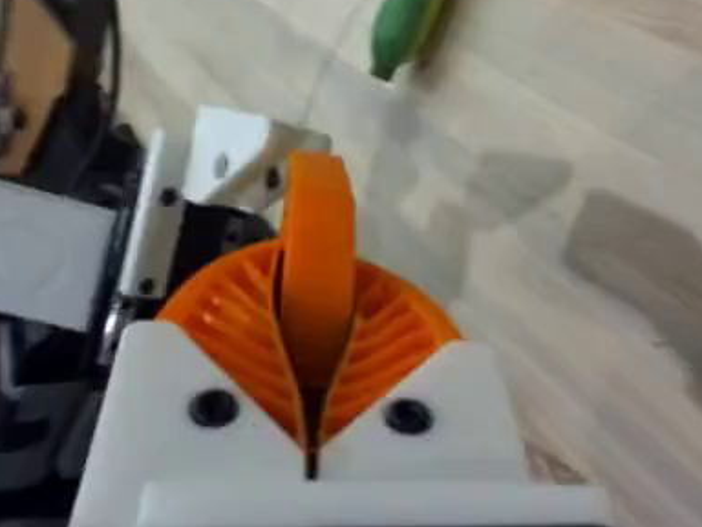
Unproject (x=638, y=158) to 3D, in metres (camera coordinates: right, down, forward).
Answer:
(0.128, -0.047, 0.309)

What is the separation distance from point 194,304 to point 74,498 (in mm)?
489

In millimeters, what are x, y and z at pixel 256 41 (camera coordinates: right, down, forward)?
(-81, -191, 561)

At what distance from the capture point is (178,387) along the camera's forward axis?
0.142 metres

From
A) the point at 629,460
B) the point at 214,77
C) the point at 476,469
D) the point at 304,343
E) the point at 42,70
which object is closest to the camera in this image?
the point at 476,469

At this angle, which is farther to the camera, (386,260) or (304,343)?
(386,260)

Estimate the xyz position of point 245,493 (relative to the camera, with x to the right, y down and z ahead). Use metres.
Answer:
(-0.017, 0.037, 0.110)

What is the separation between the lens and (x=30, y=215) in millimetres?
279

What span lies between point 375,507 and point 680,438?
23.3 centimetres

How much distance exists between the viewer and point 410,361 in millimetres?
164

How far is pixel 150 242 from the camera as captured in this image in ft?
0.898

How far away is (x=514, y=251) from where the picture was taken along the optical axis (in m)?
0.361

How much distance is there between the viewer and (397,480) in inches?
4.92

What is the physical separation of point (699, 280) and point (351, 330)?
186mm

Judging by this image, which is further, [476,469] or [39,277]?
[39,277]

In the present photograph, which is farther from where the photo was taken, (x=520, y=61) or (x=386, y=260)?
(x=386, y=260)

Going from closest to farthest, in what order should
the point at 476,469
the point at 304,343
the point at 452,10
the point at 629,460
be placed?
the point at 476,469 < the point at 304,343 < the point at 629,460 < the point at 452,10

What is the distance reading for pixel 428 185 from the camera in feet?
1.342

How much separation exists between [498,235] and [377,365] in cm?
22.4

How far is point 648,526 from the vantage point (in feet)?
1.015

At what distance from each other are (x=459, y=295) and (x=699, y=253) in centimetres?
13.1

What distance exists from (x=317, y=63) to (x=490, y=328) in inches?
9.53

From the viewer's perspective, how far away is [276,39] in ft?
1.756
